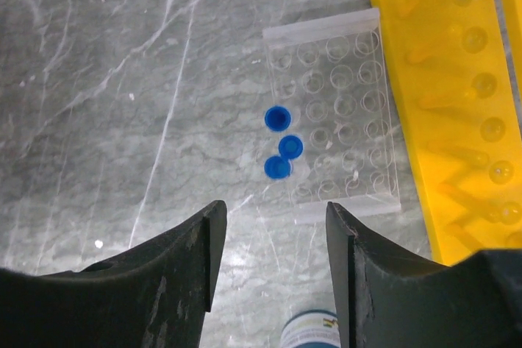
I'm about to grab the tiny blue-capped vial near [276, 115]. How wide is it? Report lengths in centimetres. Return JSON.
=> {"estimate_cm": 1.3}
Find the depth of the tiny blue-capped vial near [276, 115]. Report lengths in centimetres. Return JSON.
=> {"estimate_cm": 16.2}
